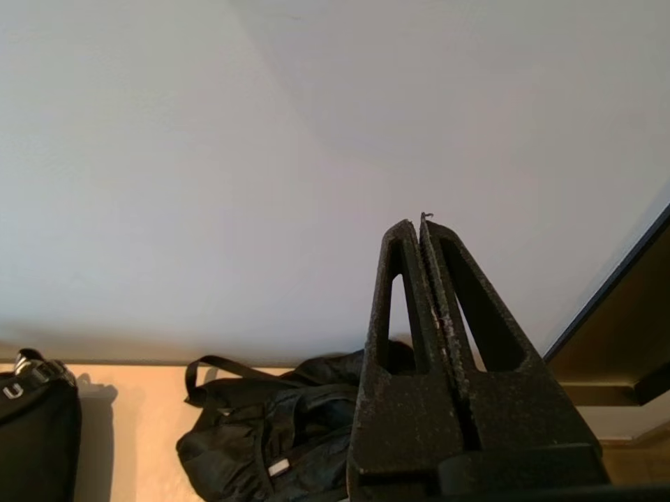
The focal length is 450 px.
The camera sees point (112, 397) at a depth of 86.3 centimeters.
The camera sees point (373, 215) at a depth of 49.4 centimeters.
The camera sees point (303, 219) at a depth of 50.5 centimeters.
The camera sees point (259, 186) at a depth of 46.7 centimeters.
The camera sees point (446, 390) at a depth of 7.9 centimeters.
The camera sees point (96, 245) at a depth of 57.0 centimeters.
